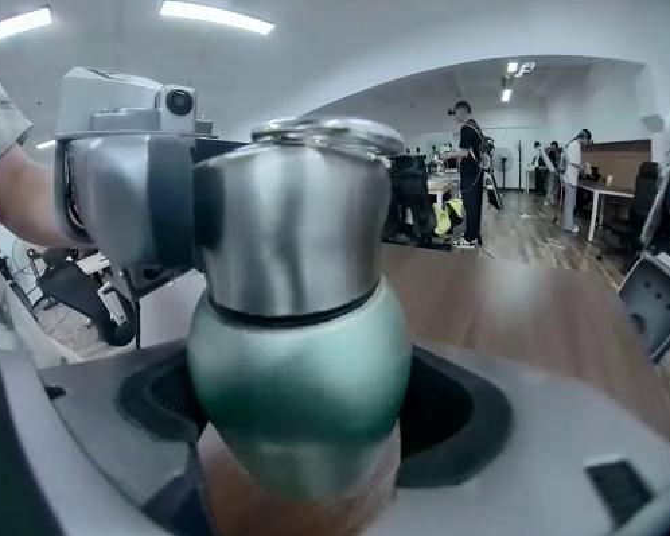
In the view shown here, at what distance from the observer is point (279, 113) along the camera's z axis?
3356mm

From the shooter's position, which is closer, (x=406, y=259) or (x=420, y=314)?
(x=420, y=314)

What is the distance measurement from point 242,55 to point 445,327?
16.505 ft

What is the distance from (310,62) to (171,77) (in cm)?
305.9

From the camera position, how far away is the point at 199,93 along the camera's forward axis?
308.0cm

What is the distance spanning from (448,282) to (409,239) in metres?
1.871

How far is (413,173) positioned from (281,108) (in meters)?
3.268

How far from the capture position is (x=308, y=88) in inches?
106.88

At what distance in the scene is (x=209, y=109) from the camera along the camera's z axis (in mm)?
3939

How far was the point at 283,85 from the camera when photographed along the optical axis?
2894mm

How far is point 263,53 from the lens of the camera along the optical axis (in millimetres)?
2443

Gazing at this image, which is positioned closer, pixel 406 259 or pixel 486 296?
pixel 486 296

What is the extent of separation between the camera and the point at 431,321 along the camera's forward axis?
0.403m

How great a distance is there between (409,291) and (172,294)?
2.518 feet

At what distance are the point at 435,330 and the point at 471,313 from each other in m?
0.099

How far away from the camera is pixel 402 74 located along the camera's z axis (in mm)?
1926

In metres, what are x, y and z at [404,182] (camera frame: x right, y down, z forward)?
(0.690, -0.809, 1.846)

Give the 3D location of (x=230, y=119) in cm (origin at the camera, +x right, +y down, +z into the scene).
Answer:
(-277.7, -406.2, 421.0)

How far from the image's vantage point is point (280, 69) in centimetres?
267.3

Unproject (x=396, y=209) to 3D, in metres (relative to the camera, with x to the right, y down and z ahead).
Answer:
(0.684, -0.629, 2.164)
